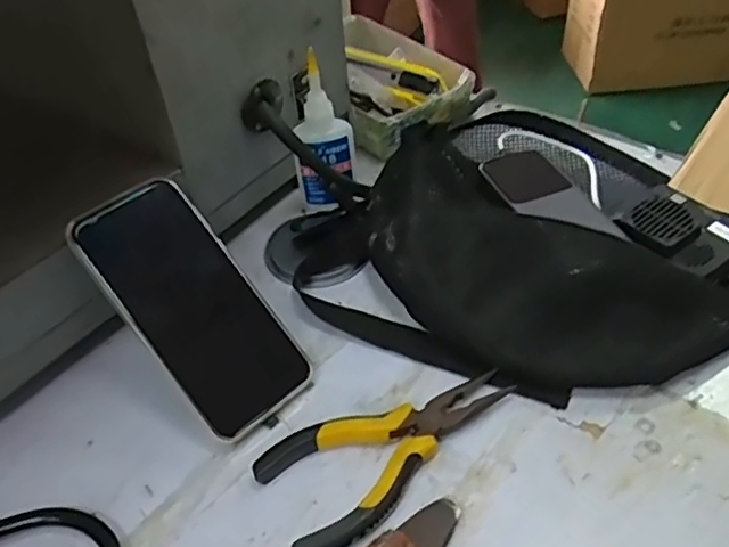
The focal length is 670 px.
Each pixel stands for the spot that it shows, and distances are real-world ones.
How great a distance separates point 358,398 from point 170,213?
167 millimetres

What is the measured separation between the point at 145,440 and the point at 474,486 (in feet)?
0.65

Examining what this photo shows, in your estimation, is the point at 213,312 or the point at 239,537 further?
the point at 213,312

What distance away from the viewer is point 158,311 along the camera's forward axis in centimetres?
40.7

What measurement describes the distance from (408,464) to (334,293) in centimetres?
15.4

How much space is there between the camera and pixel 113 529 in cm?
37.0

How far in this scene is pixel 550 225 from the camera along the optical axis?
439mm

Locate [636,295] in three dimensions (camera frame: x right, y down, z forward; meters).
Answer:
(0.167, 0.014, 0.411)

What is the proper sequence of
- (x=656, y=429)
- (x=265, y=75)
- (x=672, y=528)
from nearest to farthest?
(x=672, y=528) < (x=656, y=429) < (x=265, y=75)

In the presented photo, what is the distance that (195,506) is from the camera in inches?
14.91

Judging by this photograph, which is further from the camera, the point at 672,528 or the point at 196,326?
the point at 196,326

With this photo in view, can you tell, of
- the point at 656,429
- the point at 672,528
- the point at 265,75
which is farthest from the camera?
the point at 265,75

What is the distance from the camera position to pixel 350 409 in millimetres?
416

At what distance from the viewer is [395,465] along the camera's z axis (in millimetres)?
371

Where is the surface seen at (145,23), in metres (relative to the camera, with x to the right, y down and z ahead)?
(-0.129, -0.147, 0.392)

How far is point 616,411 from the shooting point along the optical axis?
40.1 centimetres

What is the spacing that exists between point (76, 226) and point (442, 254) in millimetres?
226

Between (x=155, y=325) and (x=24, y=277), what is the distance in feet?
0.26

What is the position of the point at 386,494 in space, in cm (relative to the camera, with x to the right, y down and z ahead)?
(1.2, 11.8, 35.9)

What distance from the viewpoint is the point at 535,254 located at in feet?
1.40

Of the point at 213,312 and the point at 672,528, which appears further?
the point at 213,312

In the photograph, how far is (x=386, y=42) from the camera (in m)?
0.68

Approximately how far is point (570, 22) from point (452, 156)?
1.91 meters
